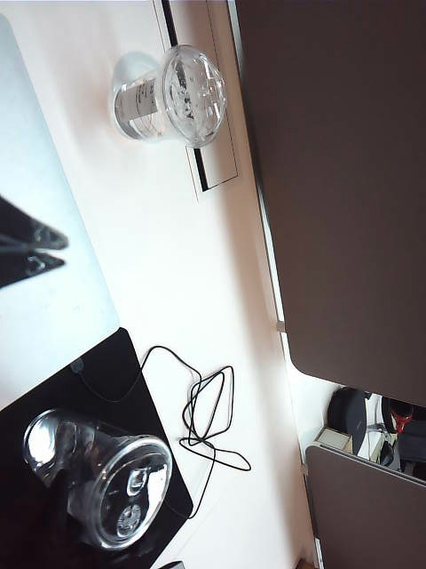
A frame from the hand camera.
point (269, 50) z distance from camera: 58.3 cm
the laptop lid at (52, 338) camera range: 42.1 cm
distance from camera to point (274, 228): 71.4 cm
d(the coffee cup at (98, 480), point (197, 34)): 56.5 cm
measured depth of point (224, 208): 65.0 cm
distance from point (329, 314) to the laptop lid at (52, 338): 47.8 cm
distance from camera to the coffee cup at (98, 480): 32.7 cm
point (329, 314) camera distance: 71.6 cm
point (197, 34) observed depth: 56.2 cm
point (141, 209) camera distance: 51.8 cm
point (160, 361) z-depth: 57.4 cm
